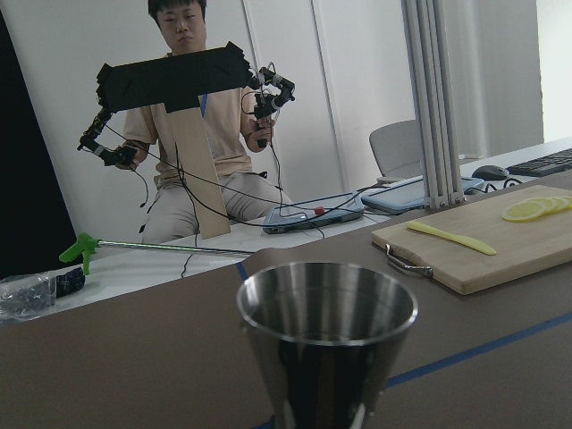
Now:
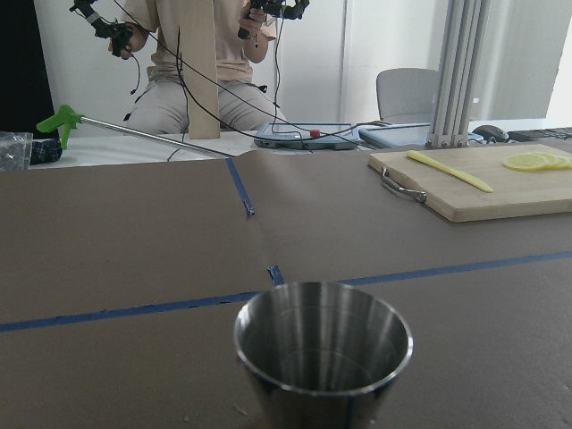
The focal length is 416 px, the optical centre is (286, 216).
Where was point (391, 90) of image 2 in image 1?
[385, 147]
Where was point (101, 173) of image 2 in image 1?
[121, 305]
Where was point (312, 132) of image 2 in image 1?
[316, 210]
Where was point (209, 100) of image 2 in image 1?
[214, 200]
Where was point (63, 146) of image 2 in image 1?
[86, 272]
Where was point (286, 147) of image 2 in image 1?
[294, 229]
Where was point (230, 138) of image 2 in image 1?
[240, 231]
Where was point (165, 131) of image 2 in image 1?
[179, 235]
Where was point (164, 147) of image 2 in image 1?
[178, 254]
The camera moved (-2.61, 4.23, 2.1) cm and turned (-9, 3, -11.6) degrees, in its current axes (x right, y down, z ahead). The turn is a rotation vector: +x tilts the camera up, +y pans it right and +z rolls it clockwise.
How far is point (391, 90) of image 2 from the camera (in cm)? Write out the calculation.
Same point in image 1: (385, 147)
Lens distortion: small
Without the rotation = (385, 147) rotated by (9, -3, 11.6) degrees = (384, 99)
Disparity in y = 99 - 90 = 9 px, too small to triangulate
Estimated depth ≈ 226.6 cm
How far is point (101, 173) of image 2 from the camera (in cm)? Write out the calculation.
Same point in image 1: (121, 305)
Lens distortion: small
Without the rotation = (121, 305) rotated by (9, -3, 11.6) degrees = (90, 203)
Disparity in y = 203 - 173 = 30 px
Pixels from centre = 203 - 216 = -13 px
Depth = (focal length × move down - pixels from centre × move ahead) / disparity = (416 × 4.23 - (-13) × 2.1) / 30 = (1759.68 - (-27.3)) / 30 = 1786.98 / 30 = 59.6 cm
